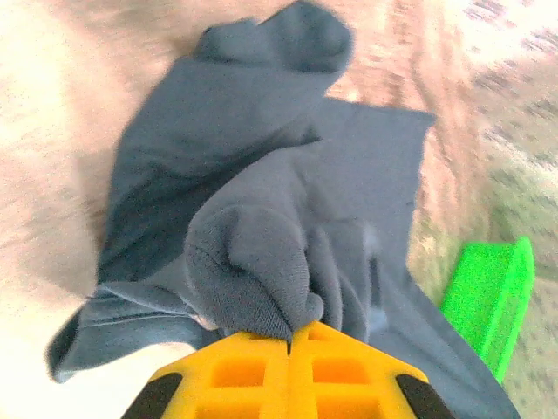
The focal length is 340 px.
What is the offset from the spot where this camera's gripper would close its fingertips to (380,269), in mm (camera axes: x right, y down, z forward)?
(121, 39, 335)

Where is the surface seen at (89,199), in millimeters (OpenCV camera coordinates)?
(-114, -6, 200)

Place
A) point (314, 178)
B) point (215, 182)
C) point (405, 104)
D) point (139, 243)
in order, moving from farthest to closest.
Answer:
point (405, 104) > point (314, 178) > point (215, 182) > point (139, 243)

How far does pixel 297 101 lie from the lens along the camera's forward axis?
0.282 metres

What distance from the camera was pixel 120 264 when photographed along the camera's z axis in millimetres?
216

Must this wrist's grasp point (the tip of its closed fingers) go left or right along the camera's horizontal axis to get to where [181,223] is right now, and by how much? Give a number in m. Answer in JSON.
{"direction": "left", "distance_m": 0.070}

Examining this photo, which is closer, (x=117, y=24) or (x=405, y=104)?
(x=117, y=24)

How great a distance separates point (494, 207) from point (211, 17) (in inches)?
29.58

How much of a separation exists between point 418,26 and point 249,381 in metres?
0.457

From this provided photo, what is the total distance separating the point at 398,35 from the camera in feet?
1.255

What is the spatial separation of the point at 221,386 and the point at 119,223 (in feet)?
0.569

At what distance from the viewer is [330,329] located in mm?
82

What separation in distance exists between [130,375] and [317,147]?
24.1 centimetres

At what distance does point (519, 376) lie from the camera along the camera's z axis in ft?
2.433

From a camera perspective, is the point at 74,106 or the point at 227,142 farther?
the point at 227,142

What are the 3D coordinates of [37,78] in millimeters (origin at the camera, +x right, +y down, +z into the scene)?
(-126, -67, 172)

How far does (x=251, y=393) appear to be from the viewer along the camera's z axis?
0.058m

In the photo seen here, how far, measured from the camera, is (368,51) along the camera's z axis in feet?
1.152

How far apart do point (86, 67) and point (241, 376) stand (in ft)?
0.620

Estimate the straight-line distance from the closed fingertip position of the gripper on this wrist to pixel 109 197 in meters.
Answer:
0.162

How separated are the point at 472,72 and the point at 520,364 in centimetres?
64.5

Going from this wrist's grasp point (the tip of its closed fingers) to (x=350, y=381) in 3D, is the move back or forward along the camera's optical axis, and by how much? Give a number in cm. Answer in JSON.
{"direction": "back", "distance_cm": 2.2}

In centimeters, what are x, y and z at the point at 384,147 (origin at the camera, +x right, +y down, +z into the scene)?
(12.0, -7.5, 40.6)

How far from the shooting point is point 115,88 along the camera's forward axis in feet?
0.649

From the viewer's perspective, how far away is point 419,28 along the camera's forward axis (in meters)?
0.410

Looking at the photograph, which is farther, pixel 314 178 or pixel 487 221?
pixel 487 221

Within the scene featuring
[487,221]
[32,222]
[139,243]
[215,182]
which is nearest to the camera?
[32,222]
